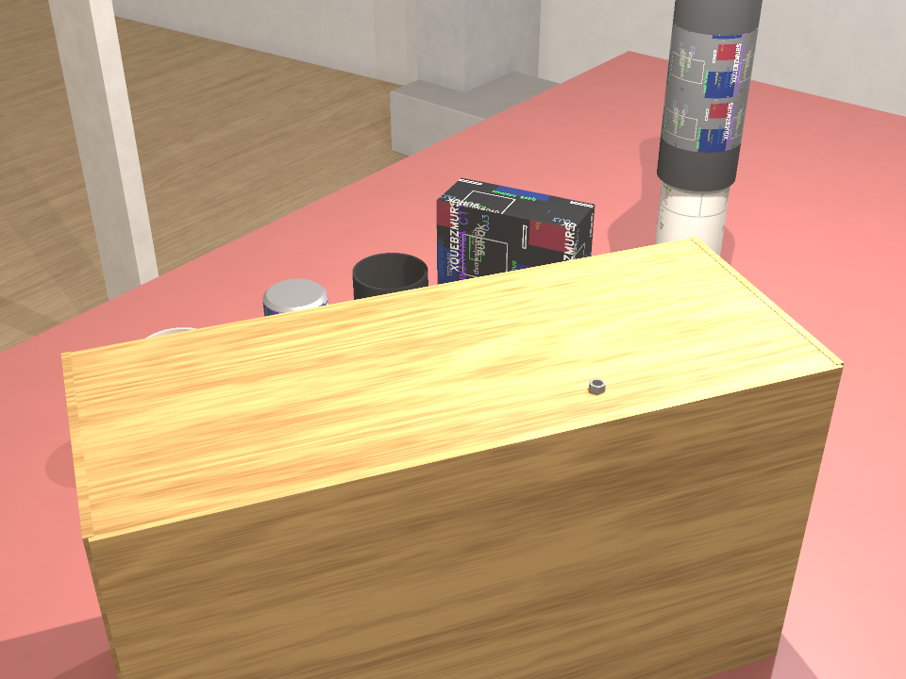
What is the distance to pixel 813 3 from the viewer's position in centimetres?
311.2

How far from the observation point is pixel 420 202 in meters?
1.58

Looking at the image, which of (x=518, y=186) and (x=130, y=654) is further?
(x=518, y=186)

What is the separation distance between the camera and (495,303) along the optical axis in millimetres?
802

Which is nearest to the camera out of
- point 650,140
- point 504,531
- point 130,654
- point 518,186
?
point 130,654

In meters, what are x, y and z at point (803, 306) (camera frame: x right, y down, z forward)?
(0.426, -0.041, 1.339)

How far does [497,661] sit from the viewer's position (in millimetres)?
768

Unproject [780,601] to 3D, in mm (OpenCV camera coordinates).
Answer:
(252, 202, 849)

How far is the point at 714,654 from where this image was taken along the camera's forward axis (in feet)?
2.81

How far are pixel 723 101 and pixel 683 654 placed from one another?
1.598 feet

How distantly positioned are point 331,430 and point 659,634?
31.3 cm

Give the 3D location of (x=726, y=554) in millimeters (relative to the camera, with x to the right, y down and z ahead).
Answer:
(197, 155, 794)

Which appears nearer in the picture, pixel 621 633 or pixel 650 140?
pixel 621 633

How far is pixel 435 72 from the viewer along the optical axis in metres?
3.49

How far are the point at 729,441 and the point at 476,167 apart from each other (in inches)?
40.00

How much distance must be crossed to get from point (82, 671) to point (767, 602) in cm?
54.0

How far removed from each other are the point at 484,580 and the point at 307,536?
5.35 inches

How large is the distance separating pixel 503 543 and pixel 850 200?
108.0cm

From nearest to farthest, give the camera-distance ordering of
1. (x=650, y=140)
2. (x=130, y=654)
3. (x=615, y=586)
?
(x=130, y=654) → (x=615, y=586) → (x=650, y=140)

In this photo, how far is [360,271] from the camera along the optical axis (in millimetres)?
1202

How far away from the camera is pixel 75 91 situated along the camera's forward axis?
216.1 centimetres

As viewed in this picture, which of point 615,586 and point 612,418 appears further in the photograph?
point 615,586

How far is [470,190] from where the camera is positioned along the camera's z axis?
1.14 m
